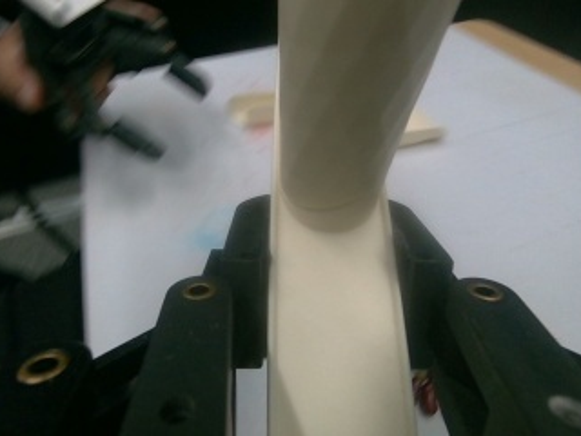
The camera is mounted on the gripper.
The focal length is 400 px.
> Is the brush handle located at column 340, row 273 in front of the spot at column 62, row 386, as seen from the camera? Answer in JSON.
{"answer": false}
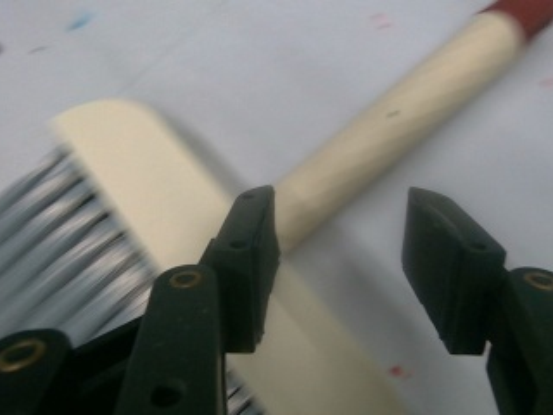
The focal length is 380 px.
> Is the brush located at column 144, row 199 in front of the spot at column 128, row 85, as seen from the camera? Answer in JSON.
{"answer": true}
